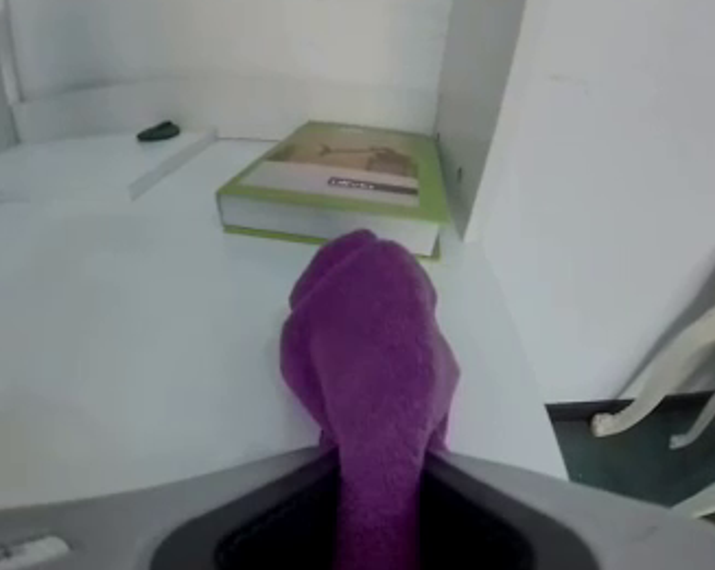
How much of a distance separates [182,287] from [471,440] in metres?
0.176

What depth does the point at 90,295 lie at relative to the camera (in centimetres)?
17.6

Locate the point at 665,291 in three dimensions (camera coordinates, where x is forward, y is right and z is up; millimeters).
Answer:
(580, 707, -16)

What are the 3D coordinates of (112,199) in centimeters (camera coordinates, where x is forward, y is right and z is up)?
(26.5, -22.6, 7.7)

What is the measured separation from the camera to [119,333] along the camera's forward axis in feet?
0.518

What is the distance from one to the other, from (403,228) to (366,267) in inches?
4.31

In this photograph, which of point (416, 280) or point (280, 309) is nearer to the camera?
point (416, 280)

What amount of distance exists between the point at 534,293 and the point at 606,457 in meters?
0.711

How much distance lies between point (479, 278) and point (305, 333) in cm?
14.0

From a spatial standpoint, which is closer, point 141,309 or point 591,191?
point 141,309

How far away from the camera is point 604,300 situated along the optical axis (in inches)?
23.86

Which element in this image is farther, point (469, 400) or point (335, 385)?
point (469, 400)

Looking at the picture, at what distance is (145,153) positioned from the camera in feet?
1.080

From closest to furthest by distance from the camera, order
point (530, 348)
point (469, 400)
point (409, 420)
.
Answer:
1. point (409, 420)
2. point (469, 400)
3. point (530, 348)

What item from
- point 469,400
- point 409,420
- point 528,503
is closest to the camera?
point 528,503

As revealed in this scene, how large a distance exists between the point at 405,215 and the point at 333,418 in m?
0.147

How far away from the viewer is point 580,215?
0.488 meters

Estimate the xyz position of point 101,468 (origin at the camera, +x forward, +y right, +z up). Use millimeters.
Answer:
(106, -103, -72)

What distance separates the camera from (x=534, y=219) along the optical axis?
1.646ft

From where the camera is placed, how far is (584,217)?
490 mm

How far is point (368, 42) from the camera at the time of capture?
1.159 feet

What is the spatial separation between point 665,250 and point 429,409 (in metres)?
0.742

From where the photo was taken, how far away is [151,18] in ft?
1.088
